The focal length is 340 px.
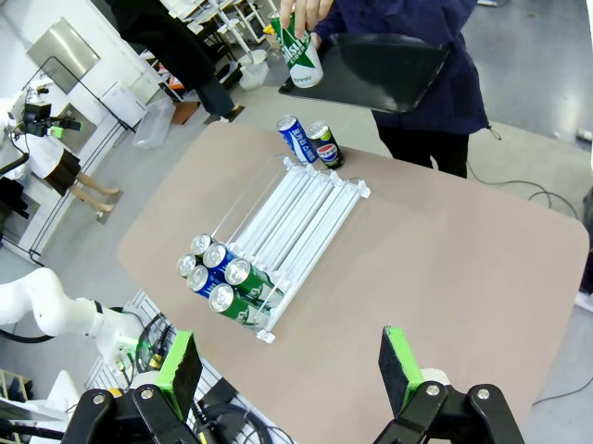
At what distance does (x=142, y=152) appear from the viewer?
3.26m

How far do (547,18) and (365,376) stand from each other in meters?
3.10

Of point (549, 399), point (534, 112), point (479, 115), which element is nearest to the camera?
point (479, 115)

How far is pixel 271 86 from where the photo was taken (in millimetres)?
2747

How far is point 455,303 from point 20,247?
4.76 meters

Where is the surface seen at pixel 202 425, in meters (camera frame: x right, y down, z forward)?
(-0.237, 0.488, 0.725)

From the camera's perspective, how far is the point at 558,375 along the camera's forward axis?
3.198ft

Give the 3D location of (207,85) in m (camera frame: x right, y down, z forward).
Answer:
(-0.697, -1.115, 2.389)

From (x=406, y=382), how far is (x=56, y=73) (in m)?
4.40

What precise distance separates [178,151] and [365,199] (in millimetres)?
2561

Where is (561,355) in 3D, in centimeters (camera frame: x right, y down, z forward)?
(107.0, 51.2, 100.5)

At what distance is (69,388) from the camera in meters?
0.95

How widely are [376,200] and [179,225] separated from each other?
1.872ft

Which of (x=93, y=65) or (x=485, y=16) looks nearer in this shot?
(x=485, y=16)

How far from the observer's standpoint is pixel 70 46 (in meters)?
2.90

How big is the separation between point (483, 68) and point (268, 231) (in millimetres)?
2048

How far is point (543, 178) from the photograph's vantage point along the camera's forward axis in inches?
54.05

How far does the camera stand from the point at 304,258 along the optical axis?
69.5 cm

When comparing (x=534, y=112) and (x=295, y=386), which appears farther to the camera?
(x=534, y=112)

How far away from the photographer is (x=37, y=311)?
0.65m

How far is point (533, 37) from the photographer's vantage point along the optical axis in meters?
1.81

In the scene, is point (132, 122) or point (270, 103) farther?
point (132, 122)

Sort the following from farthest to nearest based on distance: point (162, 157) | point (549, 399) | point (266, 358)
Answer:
point (162, 157) > point (549, 399) > point (266, 358)
